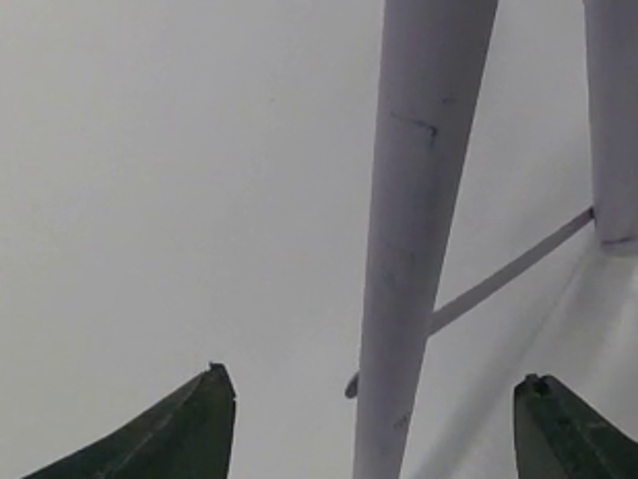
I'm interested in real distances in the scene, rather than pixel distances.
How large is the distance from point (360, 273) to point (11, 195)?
18.4cm

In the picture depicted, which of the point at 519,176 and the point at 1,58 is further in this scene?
the point at 1,58

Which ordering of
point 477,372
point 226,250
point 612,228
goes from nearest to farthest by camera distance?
point 612,228 < point 477,372 < point 226,250

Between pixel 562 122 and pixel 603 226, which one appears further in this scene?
pixel 562 122

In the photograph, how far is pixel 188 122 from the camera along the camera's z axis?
0.39 meters

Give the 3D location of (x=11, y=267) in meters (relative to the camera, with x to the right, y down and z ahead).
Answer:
(-0.146, 0.014, 0.405)

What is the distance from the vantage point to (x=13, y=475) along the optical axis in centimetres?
37.5

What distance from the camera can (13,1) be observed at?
448mm

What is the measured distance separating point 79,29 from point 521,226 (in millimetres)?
246

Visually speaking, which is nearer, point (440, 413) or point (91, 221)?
point (440, 413)

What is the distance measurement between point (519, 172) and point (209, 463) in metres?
0.24

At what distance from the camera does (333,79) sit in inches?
14.74

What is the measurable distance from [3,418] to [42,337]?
0.04m

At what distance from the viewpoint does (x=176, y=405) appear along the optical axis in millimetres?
126

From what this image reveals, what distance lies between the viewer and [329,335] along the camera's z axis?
34.3 centimetres

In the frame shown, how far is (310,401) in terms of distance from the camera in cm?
33.8

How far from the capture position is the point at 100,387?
1.222 feet

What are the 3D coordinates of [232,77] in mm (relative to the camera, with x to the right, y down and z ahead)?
(-39, -75, 392)

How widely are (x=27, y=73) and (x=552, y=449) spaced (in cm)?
38.6

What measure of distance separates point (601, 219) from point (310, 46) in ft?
0.53

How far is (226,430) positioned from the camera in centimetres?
14.4

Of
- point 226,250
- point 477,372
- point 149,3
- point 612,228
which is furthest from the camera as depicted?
point 149,3

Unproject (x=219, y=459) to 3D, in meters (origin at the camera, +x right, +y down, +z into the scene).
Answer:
(-0.017, 0.037, 0.138)
